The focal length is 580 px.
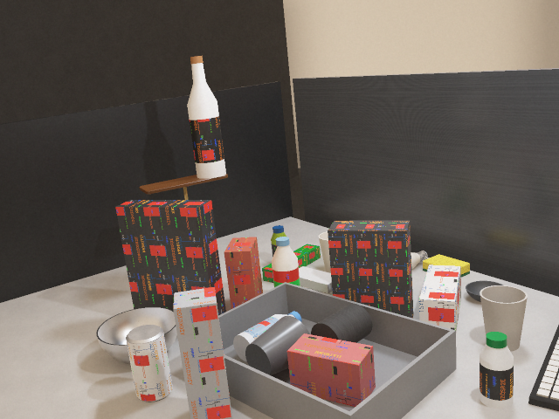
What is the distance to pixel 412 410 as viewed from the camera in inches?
36.65

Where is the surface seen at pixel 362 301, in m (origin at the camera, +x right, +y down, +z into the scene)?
(0.169, 0.189, 1.198)

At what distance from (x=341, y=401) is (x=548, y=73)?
0.81m

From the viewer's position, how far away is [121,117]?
1624mm

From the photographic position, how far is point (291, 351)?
0.98 meters

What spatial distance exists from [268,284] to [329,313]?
0.986 ft

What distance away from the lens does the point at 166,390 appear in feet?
3.33

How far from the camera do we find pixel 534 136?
1.31m

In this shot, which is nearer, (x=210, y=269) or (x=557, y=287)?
(x=210, y=269)

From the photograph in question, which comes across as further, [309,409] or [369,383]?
[369,383]

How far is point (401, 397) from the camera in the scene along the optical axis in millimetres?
906

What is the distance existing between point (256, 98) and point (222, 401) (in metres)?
1.17

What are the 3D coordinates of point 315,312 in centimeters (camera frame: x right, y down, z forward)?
(7.6, 22.0, 123.4)

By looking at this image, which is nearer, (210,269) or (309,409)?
(309,409)

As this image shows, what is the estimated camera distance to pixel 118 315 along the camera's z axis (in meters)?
1.21

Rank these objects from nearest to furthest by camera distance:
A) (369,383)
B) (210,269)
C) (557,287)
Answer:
(369,383) < (210,269) < (557,287)

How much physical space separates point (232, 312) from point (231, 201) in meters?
0.76

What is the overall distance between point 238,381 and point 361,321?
25.4 cm

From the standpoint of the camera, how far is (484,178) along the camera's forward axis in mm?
1442

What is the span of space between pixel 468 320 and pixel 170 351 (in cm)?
61.2

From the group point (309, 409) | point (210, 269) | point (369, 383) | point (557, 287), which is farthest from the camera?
point (557, 287)

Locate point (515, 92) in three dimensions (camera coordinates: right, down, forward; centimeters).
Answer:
(52.5, -26.0, 132.2)

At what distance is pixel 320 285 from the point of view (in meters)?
1.39
